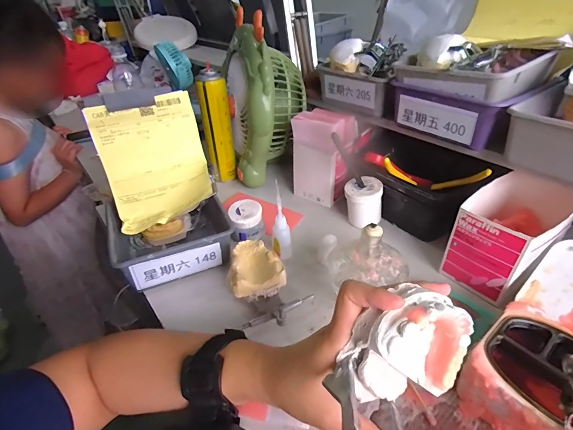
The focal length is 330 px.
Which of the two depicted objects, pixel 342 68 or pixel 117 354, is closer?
pixel 117 354

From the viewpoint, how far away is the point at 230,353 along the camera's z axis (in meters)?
0.281

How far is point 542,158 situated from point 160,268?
0.478 meters

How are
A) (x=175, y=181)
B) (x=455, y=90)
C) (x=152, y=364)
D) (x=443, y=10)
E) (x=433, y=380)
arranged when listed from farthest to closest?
(x=443, y=10) → (x=175, y=181) → (x=455, y=90) → (x=152, y=364) → (x=433, y=380)

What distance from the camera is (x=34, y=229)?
83.0 cm

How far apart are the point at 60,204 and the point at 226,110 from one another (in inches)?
21.50

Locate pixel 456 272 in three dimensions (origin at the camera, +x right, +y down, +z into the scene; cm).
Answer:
(22.0, 7.5, 42.8)

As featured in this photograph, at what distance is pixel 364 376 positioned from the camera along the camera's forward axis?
0.716ft

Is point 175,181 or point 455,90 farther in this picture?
point 175,181

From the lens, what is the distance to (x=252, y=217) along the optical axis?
0.485 m

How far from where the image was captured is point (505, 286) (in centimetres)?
38.2

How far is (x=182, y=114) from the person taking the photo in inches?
20.75

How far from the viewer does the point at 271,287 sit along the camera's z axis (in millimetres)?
393

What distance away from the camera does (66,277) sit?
0.910 m

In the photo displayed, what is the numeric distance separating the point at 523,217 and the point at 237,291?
0.406 metres

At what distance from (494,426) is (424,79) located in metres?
0.405

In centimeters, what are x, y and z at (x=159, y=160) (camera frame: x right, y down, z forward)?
(-20.2, -8.6, 51.8)

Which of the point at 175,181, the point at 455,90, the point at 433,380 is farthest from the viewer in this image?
the point at 175,181

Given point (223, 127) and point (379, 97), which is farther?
point (223, 127)

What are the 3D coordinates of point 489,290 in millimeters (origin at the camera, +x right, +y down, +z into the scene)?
(246, 91, 399)

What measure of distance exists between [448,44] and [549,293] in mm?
329

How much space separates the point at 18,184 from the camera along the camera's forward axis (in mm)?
770

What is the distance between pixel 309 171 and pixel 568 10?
1.327 feet
